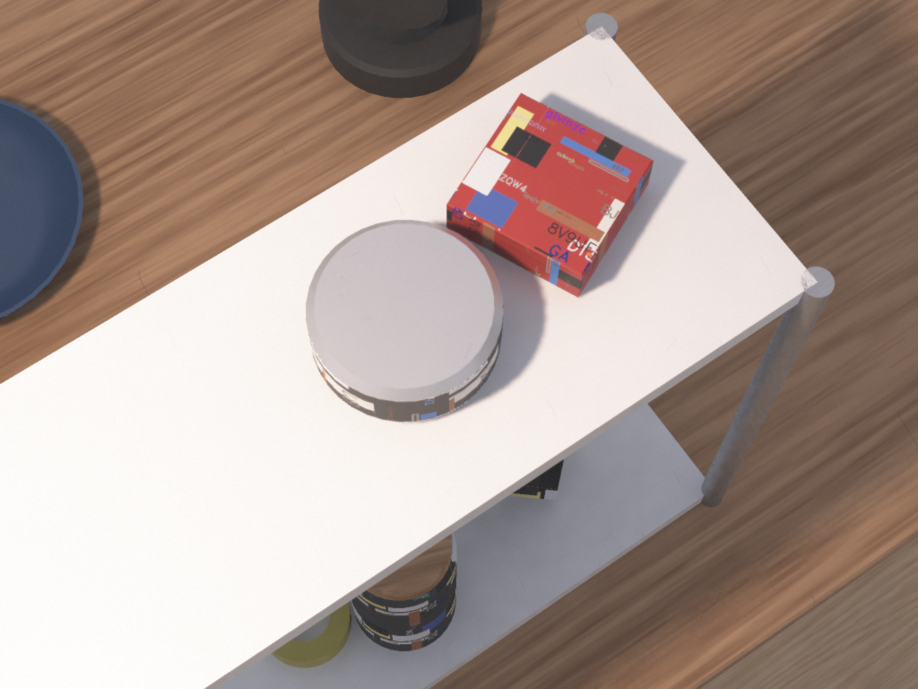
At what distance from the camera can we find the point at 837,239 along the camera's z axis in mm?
1114

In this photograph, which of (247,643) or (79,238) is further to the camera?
(79,238)

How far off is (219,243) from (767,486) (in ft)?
1.31

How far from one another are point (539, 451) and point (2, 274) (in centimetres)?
52.4

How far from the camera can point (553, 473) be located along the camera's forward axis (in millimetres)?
976

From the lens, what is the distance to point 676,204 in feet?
2.48

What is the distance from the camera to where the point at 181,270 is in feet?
3.61

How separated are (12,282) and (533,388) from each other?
1.643ft

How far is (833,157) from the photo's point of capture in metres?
1.14

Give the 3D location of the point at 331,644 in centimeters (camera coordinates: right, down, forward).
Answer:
(-7.6, 17.9, 97.2)

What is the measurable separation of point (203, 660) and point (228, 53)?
60.1 centimetres

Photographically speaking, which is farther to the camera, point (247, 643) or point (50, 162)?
point (50, 162)

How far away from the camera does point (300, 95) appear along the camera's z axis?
1154 mm

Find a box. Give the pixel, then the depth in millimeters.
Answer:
(549, 194), 730 millimeters

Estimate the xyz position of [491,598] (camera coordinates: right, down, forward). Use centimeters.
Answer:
(2.0, 15.6, 100.3)

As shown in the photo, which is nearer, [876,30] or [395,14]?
[395,14]

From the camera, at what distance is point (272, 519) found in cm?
69.7

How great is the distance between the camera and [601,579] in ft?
3.35
